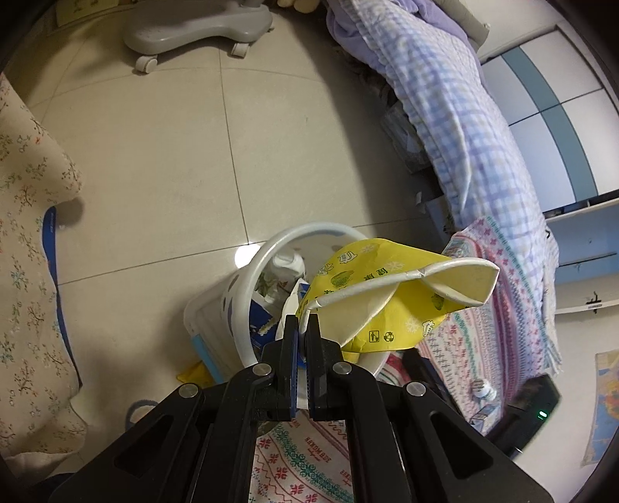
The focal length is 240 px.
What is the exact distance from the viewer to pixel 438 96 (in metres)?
0.397

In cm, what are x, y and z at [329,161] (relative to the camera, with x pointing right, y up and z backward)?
(6.9, 26.5, -58.9)

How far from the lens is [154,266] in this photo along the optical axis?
0.368 metres

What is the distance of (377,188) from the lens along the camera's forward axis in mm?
659

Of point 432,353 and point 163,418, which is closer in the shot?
point 163,418

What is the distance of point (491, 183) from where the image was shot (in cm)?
37.1

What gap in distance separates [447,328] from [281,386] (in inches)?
11.32

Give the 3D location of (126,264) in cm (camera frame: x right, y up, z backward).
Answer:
(-31.9, -0.6, -34.3)

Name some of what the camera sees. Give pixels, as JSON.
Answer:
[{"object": "flattened yellow paper cup", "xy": [391, 306]}]

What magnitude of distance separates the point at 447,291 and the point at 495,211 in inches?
17.24

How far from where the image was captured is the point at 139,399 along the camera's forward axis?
1.019 ft

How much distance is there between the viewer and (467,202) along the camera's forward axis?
0.414 metres

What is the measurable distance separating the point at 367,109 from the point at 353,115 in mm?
110

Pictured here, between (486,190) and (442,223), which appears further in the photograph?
(442,223)

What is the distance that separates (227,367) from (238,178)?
0.366m

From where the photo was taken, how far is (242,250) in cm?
45.2

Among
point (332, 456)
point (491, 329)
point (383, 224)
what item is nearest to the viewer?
point (332, 456)

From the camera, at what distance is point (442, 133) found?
1.368 feet
